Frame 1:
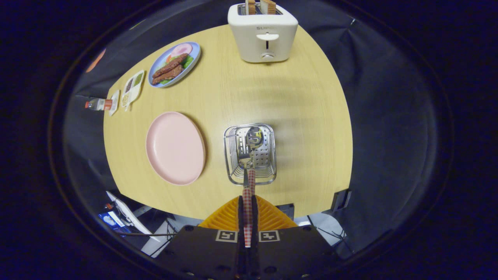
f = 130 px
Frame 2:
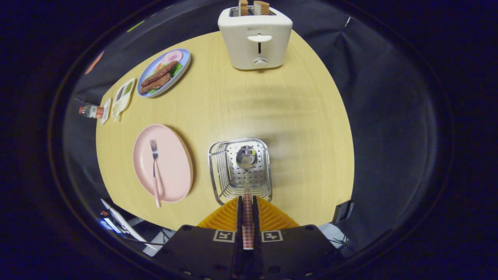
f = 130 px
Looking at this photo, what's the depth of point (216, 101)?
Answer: 25.5 cm.
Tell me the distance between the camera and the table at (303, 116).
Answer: 24.9 cm.
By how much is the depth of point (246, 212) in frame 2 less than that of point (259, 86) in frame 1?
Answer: 16.5 cm.
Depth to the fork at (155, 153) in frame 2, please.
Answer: 24.7 cm.
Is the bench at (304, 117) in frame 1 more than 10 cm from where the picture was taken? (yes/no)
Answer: Yes.
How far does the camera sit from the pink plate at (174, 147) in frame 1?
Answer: 29.2 cm.
